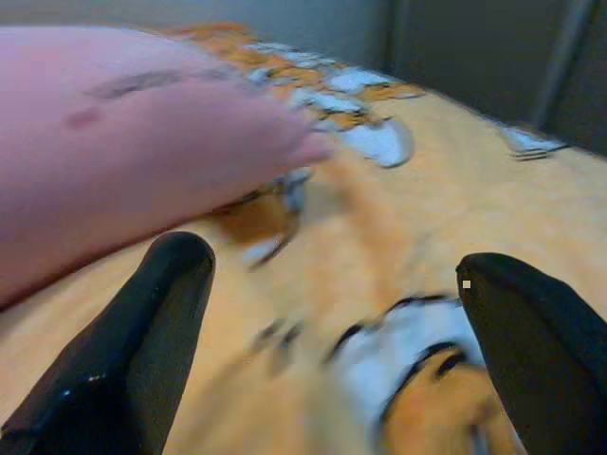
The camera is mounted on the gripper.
In the actual world, the surface at (241, 412) is how far from the yellow printed bedspread at (456, 198), in mm? Answer in a sentence. Not visible? Then just say unknown.
The yellow printed bedspread at (456, 198) lies at a distance from the surface at (241, 412) of about 296 millimeters.
the depth at the surface at (267, 347), in mm? Answer in a sentence.
The camera sees the surface at (267, 347) at a depth of 202 millimeters.
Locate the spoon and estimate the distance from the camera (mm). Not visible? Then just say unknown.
unknown
Which has the lower depth value, the surface at (285, 199) or the surface at (220, 167)? Answer in a sentence.
Comparing the surface at (285, 199) with the surface at (220, 167), the nearer to the camera is the surface at (220, 167).
